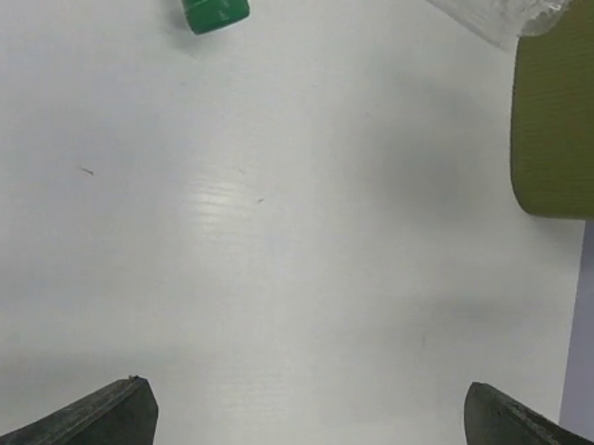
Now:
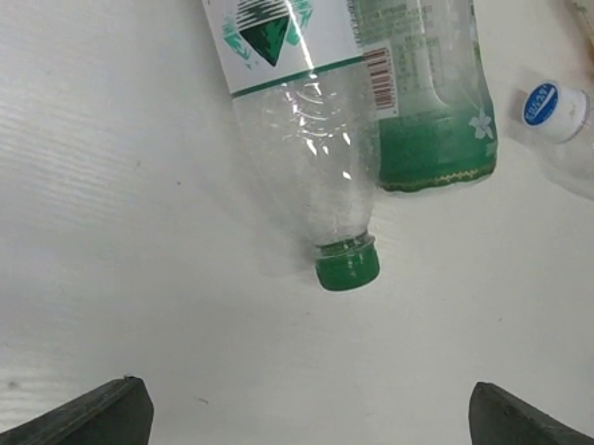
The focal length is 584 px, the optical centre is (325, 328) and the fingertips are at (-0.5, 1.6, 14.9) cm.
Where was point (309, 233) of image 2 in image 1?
out of view
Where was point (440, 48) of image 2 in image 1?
out of view
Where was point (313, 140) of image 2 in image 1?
out of view
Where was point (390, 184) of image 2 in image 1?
out of view
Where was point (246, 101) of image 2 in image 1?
out of view
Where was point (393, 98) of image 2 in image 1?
out of view
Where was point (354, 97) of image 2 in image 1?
out of view
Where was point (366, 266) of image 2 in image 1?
[235, 7]
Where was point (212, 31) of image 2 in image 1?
out of view
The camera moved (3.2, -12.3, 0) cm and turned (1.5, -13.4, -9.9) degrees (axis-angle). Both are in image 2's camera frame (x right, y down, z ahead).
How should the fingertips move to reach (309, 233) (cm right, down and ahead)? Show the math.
Match in image 1: out of view, so can't triangulate
Depth ≈ 28.4 cm
Right of the camera = (x − centre x) × depth / focal length = (309 − 325) × 28.4 / 584 = -0.8 cm
Down from the camera = (y − centre y) × depth / focal length = (233 − 328) × 28.4 / 584 = -4.6 cm
Offset = (right, down, depth) − fingertips = (-0.8, -4.6, 28.4) − (-0.5, 1.6, 14.9) = (-0.3, -6.2, 13.5) cm
Would closing now pinch that exact spot? no
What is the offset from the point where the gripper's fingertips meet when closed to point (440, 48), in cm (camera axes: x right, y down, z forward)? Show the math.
Match in image 1: out of view, so can't triangulate
Depth ≈ 26.2 cm
Right of the camera = (x − centre x) × depth / focal length = (440 − 325) × 26.2 / 584 = 5.2 cm
Down from the camera = (y − centre y) × depth / focal length = (48 − 328) × 26.2 / 584 = -12.6 cm
Offset = (right, down, depth) − fingertips = (5.2, -12.6, 26.2) − (-0.5, 1.6, 14.9) = (5.7, -14.2, 11.3) cm
Would closing now pinch that exact spot? no
